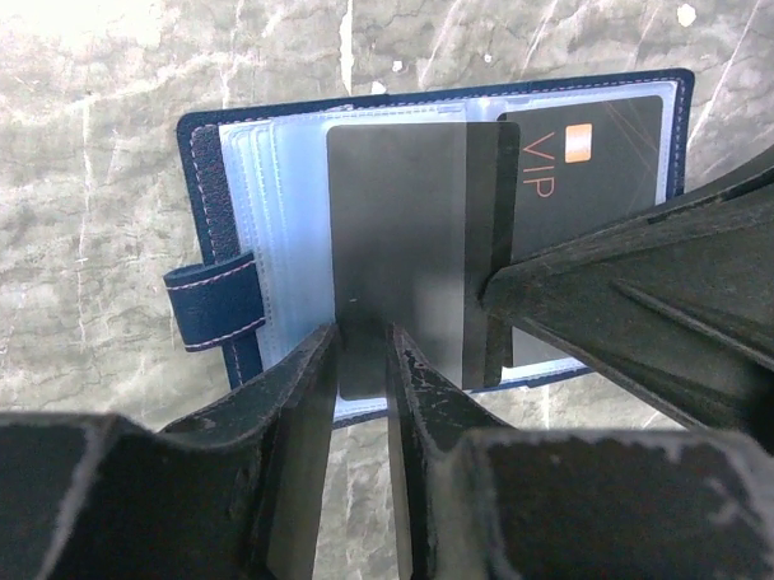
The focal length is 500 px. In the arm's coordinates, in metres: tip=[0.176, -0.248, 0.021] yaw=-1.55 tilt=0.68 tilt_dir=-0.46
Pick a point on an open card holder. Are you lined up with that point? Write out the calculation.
Open card holder: pixel (209, 199)
Going straight down, the gripper lands at: (383, 340)
Gap right in the picture ≈ -0.046 m
Gap up in the picture ≈ 0.043 m
Picture right, in the arm's axes = (cos(yaw), sin(yaw)) = (cos(-1.55), sin(-1.55)) = (0.021, -1.000)
Picture up, in the arm's axes = (-sin(yaw), cos(yaw)) = (1.000, 0.021)
Move = gap right × picture right + gap up × picture up = -0.046 × (0.021, -1.000) + 0.043 × (1.000, 0.021) = (0.042, 0.047) m
Goal = tip + move = (0.176, -0.248) + (0.042, 0.047) = (0.218, -0.201) m
Distance to move = √(0.042² + 0.047²) = 0.063 m
Lined up (within 0.02 m)? 0.063 ≥ 0.02, so no
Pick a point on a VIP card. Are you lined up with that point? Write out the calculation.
VIP card: pixel (597, 186)
Going straight down, the gripper lands at: (383, 340)
Gap right in the picture ≈ 0.072 m
Gap up in the picture ≈ 0.044 m
Picture right, in the arm's axes = (cos(yaw), sin(yaw)) = (cos(-1.55), sin(-1.55)) = (0.021, -1.000)
Picture up, in the arm's axes = (-sin(yaw), cos(yaw)) = (1.000, 0.021)
Move = gap right × picture right + gap up × picture up = 0.072 × (0.021, -1.000) + 0.044 × (1.000, 0.021) = (0.046, -0.071) m
Goal = tip + move = (0.176, -0.248) + (0.046, -0.071) = (0.222, -0.319) m
Distance to move = √(0.046² + (-0.071)²) = 0.085 m
Lined up (within 0.02 m)? 0.085 ≥ 0.02, so no
